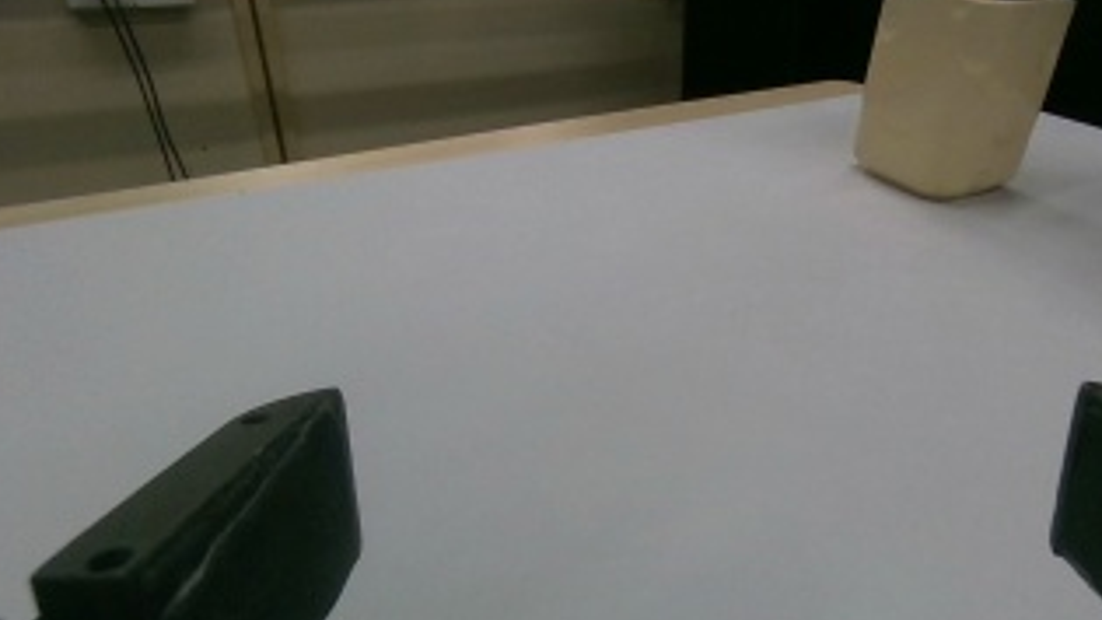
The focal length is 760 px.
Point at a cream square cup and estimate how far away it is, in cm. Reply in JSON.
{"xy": [967, 47], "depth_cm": 39.5}
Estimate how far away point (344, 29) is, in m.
1.39
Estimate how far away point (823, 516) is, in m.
0.23
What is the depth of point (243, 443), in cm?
7.5
